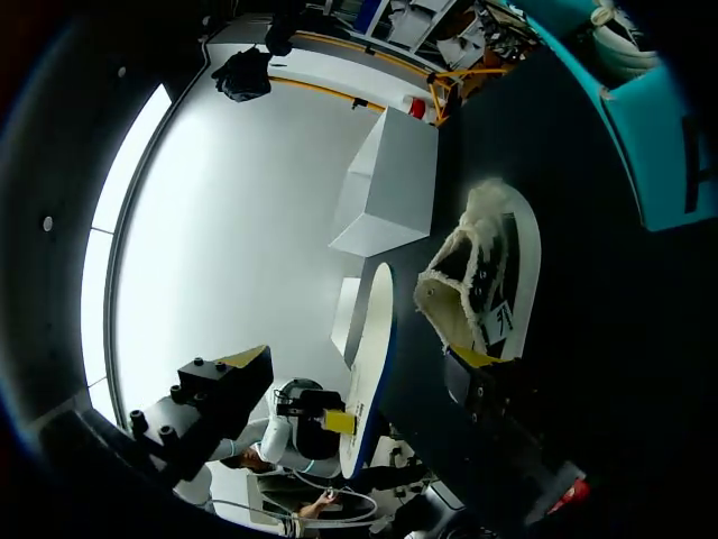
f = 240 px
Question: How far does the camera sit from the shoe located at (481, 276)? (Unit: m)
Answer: I'd estimate 0.191 m.

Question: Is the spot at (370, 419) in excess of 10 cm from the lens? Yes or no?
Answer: yes

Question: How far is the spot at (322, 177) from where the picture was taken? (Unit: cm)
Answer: Roughly 165.9 cm.

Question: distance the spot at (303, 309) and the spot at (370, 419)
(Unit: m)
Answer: Roughly 1.494 m in a straight line.

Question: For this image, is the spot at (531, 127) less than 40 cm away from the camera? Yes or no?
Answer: yes

